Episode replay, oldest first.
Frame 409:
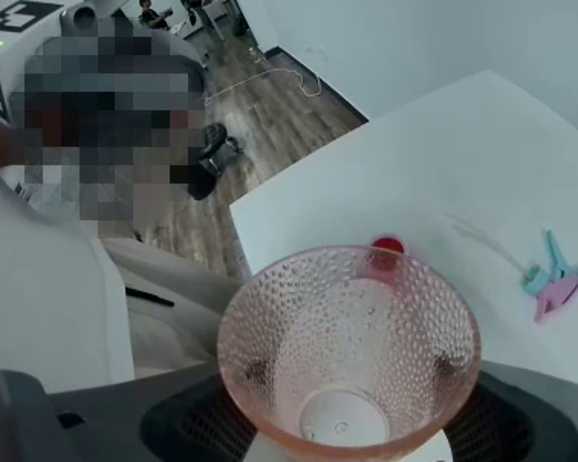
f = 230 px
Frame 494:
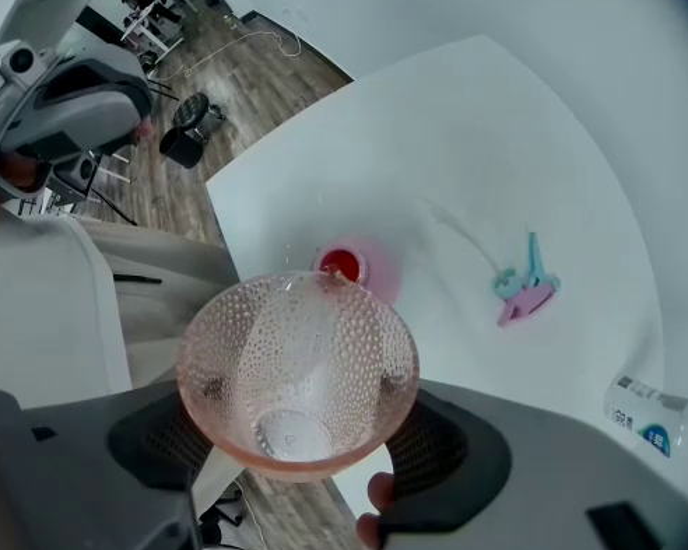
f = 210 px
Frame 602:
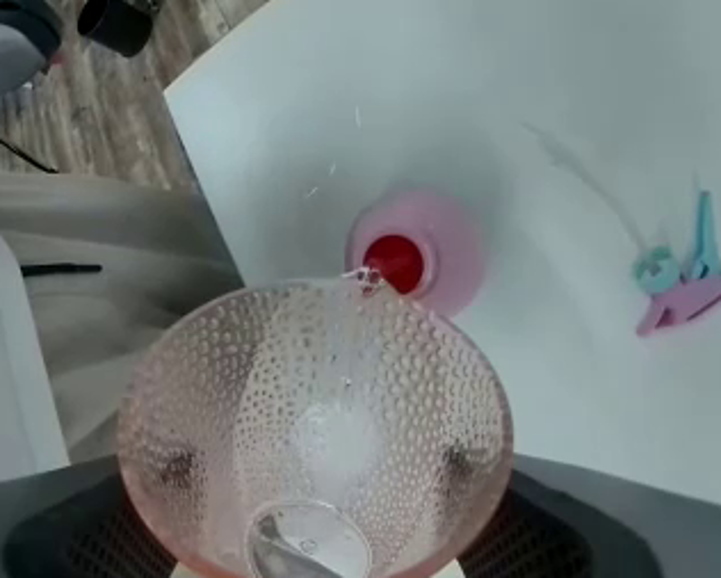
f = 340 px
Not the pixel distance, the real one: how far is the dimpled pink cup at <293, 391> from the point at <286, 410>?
About 0.2 in.

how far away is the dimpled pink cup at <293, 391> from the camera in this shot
Looks like 3.5 in.

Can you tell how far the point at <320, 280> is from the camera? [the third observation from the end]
It's about 3.6 in away.

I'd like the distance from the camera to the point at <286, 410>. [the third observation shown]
That's 3.5 in.

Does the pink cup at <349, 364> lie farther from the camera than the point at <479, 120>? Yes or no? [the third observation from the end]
no

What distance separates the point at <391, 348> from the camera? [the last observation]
3.5 in or so.

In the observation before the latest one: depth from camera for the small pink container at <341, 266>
Around 4.4 in.

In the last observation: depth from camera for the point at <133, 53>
Approximately 47.2 in.

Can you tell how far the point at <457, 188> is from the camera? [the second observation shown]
Around 9.6 in.

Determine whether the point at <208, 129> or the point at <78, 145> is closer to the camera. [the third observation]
Closer: the point at <208, 129>

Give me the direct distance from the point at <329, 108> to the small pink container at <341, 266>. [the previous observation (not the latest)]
About 11.8 in apart.

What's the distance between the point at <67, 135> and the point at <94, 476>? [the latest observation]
Somewhere around 85.2 in.

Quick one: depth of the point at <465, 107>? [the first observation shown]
12.0 in or so.

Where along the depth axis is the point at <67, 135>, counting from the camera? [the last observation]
Estimated at 53.7 in.

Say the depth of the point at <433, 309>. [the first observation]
The camera is 2.8 in from the point at <433, 309>.

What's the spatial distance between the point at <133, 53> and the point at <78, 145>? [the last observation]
Close to 21.9 in.

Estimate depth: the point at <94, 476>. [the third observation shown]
2.2 in, roughly.

